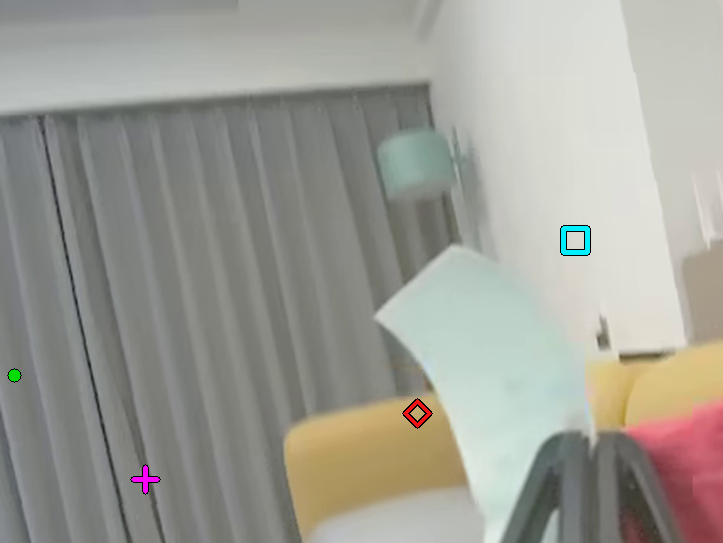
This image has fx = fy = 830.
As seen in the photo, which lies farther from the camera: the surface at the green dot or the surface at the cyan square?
the surface at the green dot
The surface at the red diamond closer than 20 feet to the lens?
yes
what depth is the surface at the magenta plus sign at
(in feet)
11.3 feet
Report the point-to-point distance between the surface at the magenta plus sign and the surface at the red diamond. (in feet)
4.1 feet
